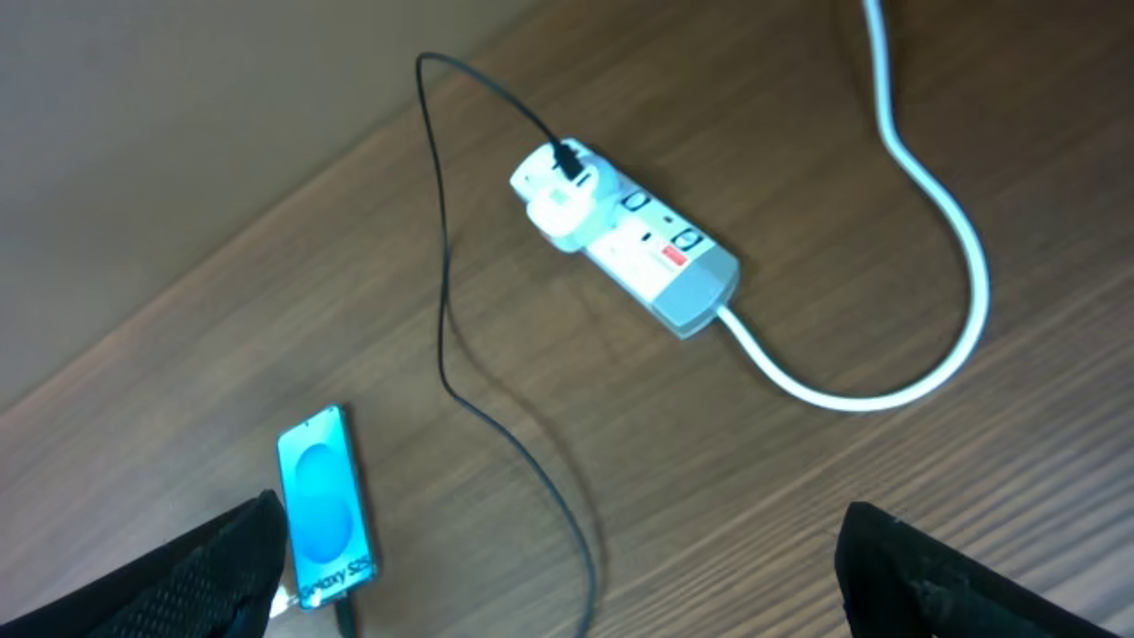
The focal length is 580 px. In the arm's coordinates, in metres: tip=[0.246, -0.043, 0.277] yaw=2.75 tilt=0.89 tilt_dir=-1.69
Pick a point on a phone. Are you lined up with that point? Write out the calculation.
Phone: at (337, 566)
Going straight down, the gripper lands at: (713, 559)
Error right in the image ≈ -0.271 m
Error up in the image ≈ -0.006 m
Image right, in the arm's axes = (cos(yaw), sin(yaw)) = (cos(2.75), sin(2.75)) = (-0.924, 0.382)
Image up, in the arm's axes = (-sin(yaw), cos(yaw)) = (-0.382, -0.924)
Move = error right * image right + error up * image up = -0.271 * (-0.924, 0.382) + (-0.006) * (-0.382, -0.924) = (0.253, -0.098) m
Goal = tip + move = (0.246, -0.043) + (0.253, -0.098) = (0.499, -0.141) m
Length of the move = sqrt(0.253^2 + (-0.098)^2) = 0.271 m
Lined up (within 0.02 m)? 0.271 >= 0.02, so no
